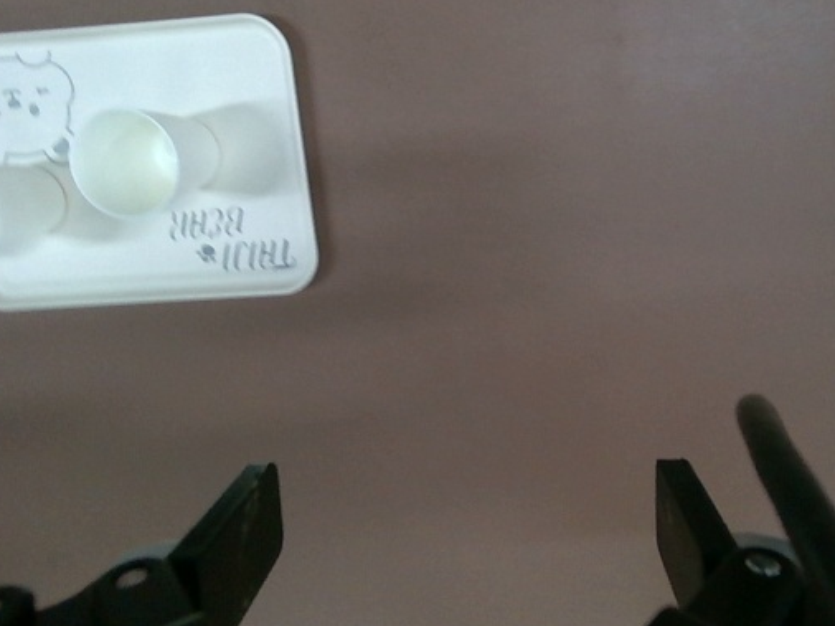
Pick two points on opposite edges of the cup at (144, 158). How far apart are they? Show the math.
Physical span ≈ 7.3 cm
Opposite edges: (144, 111), (144, 213)
Span in pixels = 213 - 111 = 102 px
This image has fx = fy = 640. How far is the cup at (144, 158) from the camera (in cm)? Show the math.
Distance from the camera = focal length · physical span / span in pixels = 640 · 7.3 / 102 = 45.8 cm
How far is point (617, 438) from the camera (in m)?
0.549
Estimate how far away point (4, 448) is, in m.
0.581
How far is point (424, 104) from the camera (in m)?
0.497
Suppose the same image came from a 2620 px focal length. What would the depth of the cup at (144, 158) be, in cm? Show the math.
Distance from the camera = focal length · physical span / span in pixels = 2620 · 7.3 / 102 = 187.5 cm
